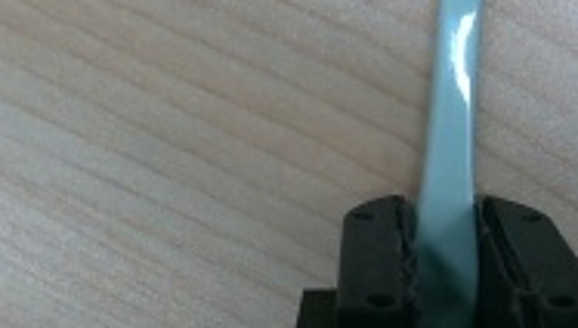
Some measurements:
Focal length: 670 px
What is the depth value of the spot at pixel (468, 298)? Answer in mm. 86 mm
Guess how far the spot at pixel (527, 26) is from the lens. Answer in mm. 98 mm
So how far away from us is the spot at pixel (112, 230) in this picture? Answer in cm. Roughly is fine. 12 cm
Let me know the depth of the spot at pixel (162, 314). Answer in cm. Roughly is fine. 12 cm
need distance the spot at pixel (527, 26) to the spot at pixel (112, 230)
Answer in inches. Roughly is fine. 3 in
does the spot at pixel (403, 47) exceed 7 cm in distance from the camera Yes
